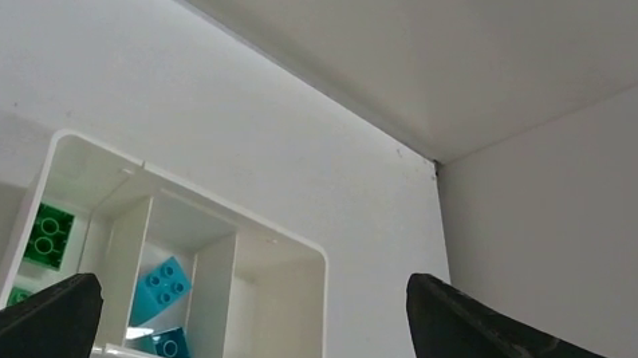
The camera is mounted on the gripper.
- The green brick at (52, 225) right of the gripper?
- No.
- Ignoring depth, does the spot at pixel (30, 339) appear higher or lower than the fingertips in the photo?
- Lower.
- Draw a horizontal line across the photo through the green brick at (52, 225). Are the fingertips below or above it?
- Below.
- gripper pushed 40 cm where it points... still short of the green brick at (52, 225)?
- No.
